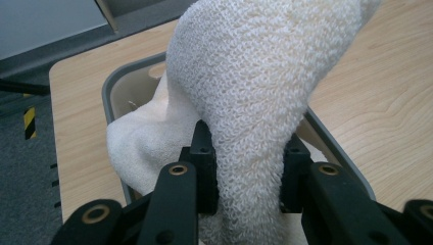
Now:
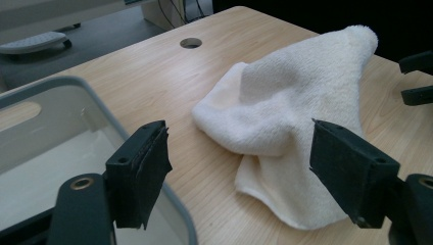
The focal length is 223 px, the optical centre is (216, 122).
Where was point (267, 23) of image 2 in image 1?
out of view
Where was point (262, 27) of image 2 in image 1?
out of view
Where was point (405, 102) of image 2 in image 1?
out of view
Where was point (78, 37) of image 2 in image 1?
out of view
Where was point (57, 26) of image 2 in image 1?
out of view
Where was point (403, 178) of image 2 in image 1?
out of view
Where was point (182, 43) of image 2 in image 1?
out of view
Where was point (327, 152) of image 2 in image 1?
on the gripper
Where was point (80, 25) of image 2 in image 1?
out of view
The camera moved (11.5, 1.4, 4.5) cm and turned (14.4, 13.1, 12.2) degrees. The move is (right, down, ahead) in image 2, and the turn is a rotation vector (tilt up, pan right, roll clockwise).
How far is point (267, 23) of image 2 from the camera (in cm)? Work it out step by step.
Match in image 1: out of view, so can't triangulate
Estimated depth ≈ 55.2 cm
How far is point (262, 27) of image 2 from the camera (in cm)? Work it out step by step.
Match in image 1: out of view, so can't triangulate
Estimated depth ≈ 54.0 cm
